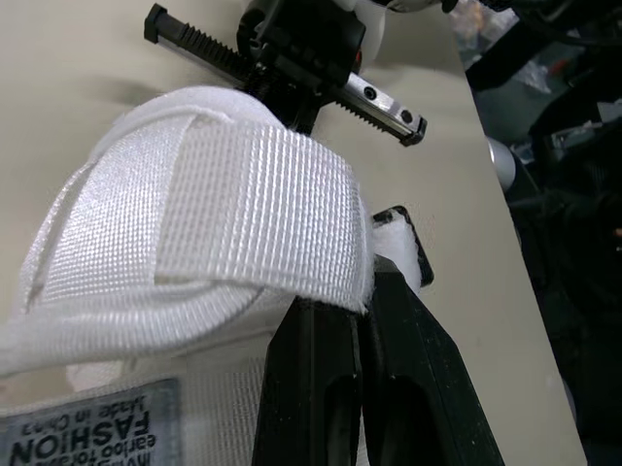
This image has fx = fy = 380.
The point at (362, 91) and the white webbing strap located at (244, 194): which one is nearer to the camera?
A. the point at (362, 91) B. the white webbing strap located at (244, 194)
B
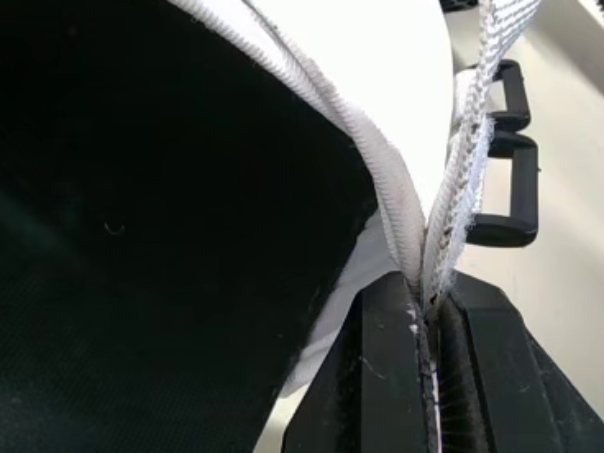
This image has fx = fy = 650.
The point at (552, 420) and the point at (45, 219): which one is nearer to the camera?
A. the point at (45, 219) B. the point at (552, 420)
B
